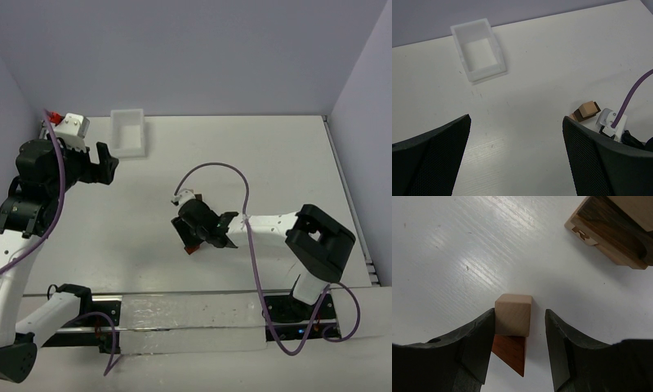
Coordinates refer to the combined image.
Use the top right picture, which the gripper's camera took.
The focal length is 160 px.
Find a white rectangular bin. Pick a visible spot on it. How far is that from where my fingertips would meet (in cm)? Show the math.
Where the fingertips would meet: pixel (515, 118), depth ≈ 14.9 cm
White rectangular bin: pixel (459, 49), depth ≈ 47.3 cm
Ahead = object depth - fingertip depth = 47.3 - 14.9 = 32.4 cm
Right of the fingertips ≈ -18.0 cm
Down from the fingertips ≈ -16.5 cm
Total distance = √(ahead² + right² + down²) = √(32.4² + (-18.0)² + (-16.5)²) = 40.6 cm
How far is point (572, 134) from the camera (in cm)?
11.8
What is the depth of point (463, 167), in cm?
42.2
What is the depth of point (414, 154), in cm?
7.4
